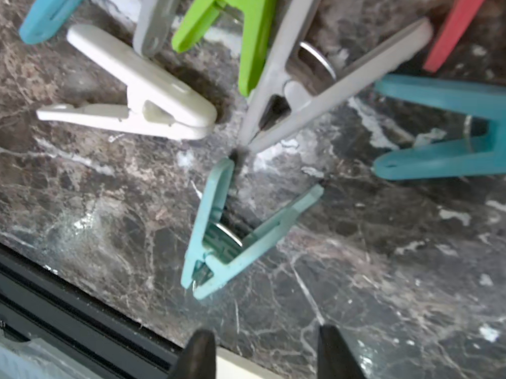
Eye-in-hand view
Left or right: where is the teal clothespin at [221, 254] relative to the jaws? Answer: left
If the hand keeps moving straight where it points, how far until the fingertips are level with the teal clothespin at [221, 254] (cm)? Round it. Leave out the unit. Answer: 4
